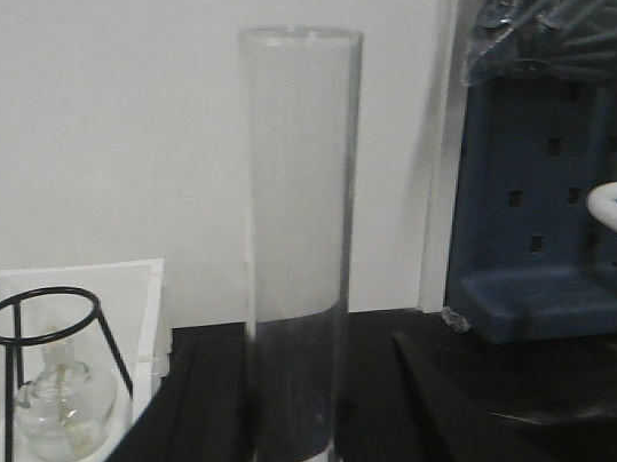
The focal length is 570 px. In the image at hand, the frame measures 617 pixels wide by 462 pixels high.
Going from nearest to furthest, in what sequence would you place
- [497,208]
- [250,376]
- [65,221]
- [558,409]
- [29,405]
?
[250,376] < [29,405] < [558,409] < [65,221] < [497,208]

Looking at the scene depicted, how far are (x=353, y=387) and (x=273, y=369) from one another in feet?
0.047

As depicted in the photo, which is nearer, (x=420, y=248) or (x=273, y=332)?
(x=273, y=332)

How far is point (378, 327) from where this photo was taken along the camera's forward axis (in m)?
0.649

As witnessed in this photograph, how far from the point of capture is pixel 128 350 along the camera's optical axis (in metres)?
0.533

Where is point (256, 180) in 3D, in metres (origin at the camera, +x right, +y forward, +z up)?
(-0.009, 0.094, 0.008)

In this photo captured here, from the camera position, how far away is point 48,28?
51.2 centimetres

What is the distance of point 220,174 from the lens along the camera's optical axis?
587mm

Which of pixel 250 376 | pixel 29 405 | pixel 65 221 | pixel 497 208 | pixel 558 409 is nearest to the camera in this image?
pixel 250 376

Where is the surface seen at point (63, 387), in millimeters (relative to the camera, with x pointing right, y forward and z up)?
(-182, 421, -117)

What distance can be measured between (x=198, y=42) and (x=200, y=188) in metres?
0.144

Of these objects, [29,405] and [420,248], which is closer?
[29,405]

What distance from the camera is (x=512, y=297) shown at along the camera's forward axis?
608 millimetres

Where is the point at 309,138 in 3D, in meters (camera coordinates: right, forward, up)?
(0.000, 0.092, 0.015)

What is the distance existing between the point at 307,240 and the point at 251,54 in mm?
32

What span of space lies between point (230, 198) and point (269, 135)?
513 mm

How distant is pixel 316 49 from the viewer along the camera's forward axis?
88mm

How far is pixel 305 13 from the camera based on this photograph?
0.547 m

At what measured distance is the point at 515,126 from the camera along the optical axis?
0.594 metres

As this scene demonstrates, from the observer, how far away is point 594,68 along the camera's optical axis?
0.524 m

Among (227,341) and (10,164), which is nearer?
(227,341)

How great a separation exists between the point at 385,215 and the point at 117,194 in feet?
0.950

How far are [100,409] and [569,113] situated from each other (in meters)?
0.530
